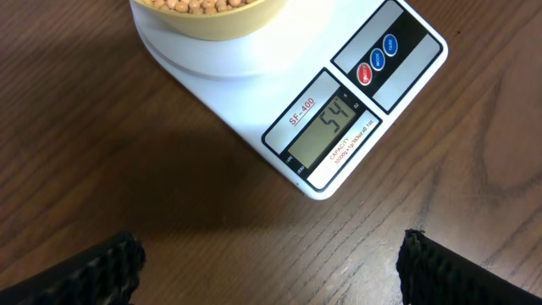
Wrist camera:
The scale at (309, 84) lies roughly 12.5 cm from the fingertips.
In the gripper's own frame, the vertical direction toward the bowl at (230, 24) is up.
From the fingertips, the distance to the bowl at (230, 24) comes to 11.7 cm.
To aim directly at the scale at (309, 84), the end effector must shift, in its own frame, up.
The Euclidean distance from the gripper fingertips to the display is 10.8 cm.
